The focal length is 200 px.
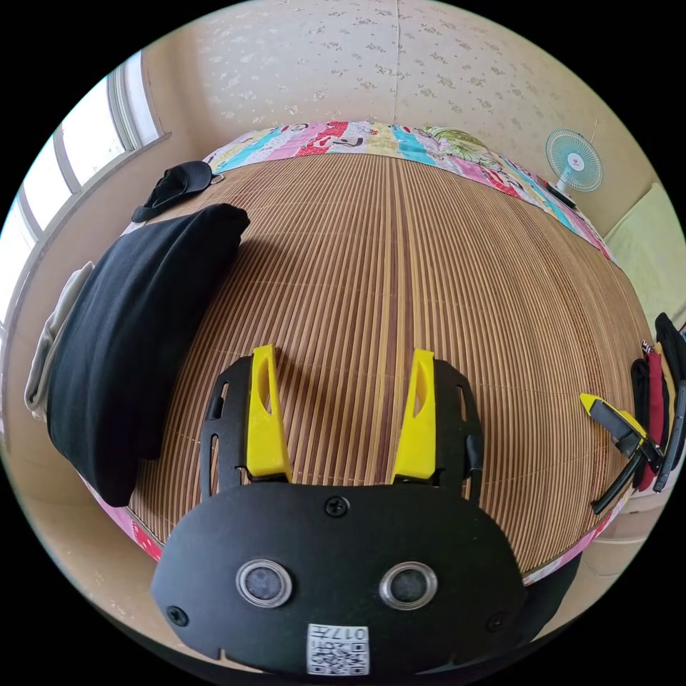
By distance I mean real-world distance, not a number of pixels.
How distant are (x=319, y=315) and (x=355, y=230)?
14.3cm

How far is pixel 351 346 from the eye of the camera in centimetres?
17.9

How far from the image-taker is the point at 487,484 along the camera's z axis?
0.127 metres

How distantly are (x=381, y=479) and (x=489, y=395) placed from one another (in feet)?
0.403

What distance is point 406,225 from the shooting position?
0.821 ft

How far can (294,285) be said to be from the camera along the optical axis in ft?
0.681

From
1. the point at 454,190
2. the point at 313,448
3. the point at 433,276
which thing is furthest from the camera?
the point at 454,190

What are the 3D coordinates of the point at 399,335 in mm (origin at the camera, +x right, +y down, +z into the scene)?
(48, -14, 182)

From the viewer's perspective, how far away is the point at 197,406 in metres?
0.158

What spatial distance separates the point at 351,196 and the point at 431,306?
0.806 feet

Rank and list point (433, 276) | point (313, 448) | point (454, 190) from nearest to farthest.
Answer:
point (313, 448), point (433, 276), point (454, 190)

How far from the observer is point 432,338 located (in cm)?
18.1

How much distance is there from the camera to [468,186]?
33.8 cm

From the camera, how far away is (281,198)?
0.290 m

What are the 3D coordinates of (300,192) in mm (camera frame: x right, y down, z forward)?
(-84, -287, 294)

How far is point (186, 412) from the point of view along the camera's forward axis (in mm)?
156

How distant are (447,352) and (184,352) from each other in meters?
0.273

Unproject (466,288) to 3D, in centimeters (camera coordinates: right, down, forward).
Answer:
(14.2, -7.4, 20.7)

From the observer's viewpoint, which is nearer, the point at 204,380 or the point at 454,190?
the point at 204,380

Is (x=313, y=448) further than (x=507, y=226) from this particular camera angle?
No

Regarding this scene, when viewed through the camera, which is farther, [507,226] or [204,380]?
[507,226]

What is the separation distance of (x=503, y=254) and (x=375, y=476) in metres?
0.351

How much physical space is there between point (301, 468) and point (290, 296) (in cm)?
16.2
